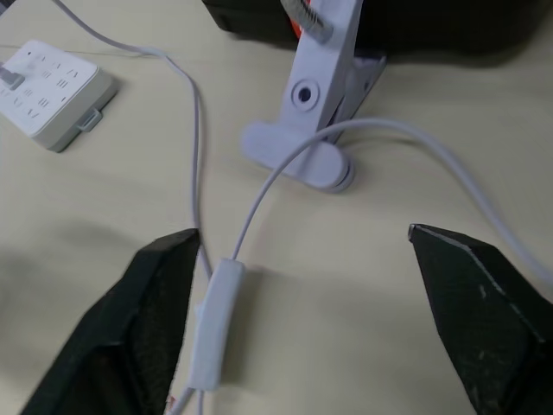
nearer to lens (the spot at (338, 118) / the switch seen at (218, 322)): the switch seen at (218, 322)
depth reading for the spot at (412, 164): 18.8 centimetres
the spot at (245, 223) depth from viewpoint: 20.5 centimetres
